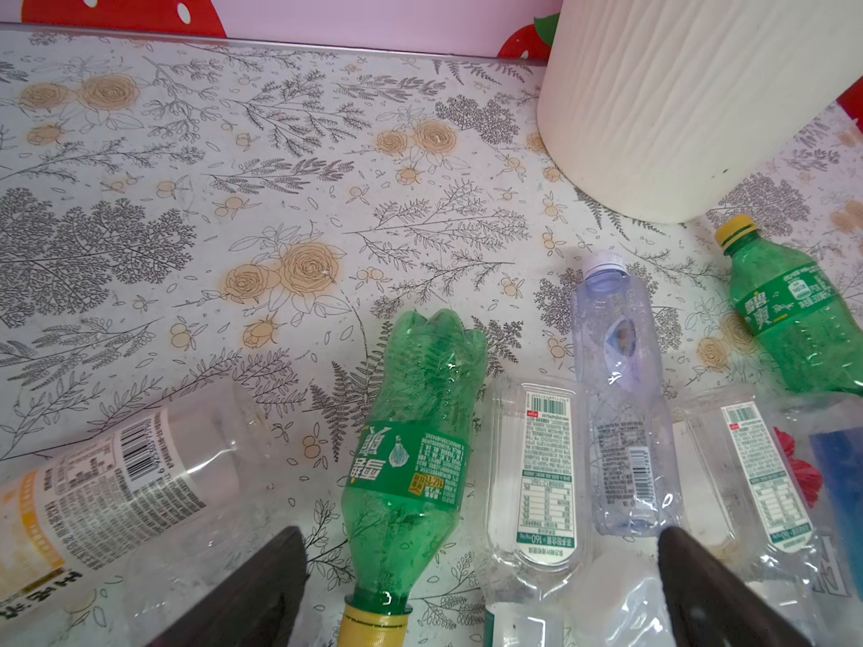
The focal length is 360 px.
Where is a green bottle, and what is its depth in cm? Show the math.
Pixel: (404, 488)
Edges: (350, 470), (462, 490)
Size in the image = √((462 - 350)² + (490 - 470)²) = 114 px
True size ≈ 5.6 cm
Distance = focal length × true size / size in the image = 360 × 5.6 / 114 = 17.7 cm
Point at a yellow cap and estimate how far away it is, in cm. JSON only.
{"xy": [739, 225], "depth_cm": 32.2}
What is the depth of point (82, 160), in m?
0.266
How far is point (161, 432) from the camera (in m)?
0.161
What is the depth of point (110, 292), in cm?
23.5
